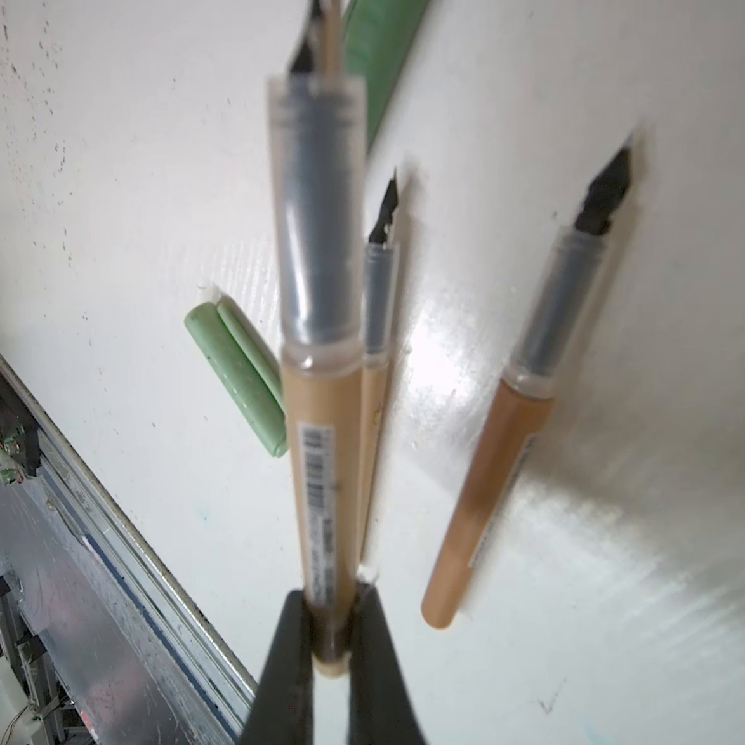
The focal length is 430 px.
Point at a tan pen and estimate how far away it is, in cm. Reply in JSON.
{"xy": [523, 400], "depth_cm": 9.1}
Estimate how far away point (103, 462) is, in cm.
28.4
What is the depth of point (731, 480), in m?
0.081
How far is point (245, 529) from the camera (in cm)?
19.6
